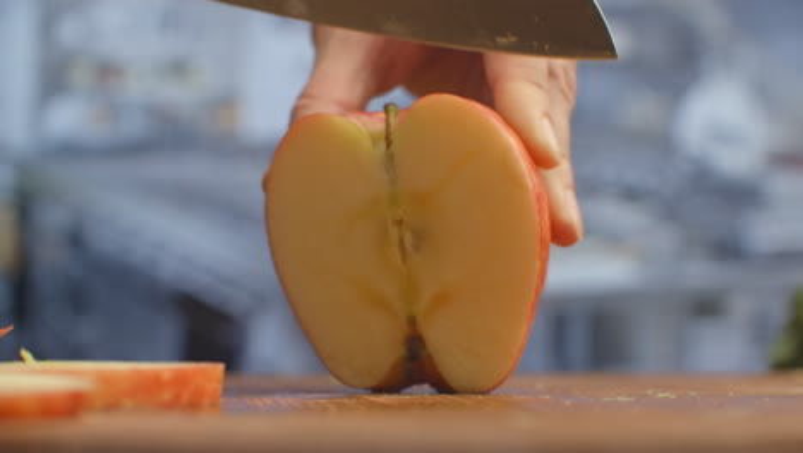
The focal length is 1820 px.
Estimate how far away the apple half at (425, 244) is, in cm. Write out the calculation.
Edge pixels: (436, 94), (438, 390)
True span ~ 7.4 cm
Span in the image = sqrt((438 - 436)**2 + (390 - 94)**2) = 296 px
Distance from the camera = focal length * true span / span in the image = 1820 * 7.4 / 296 = 45.5 cm
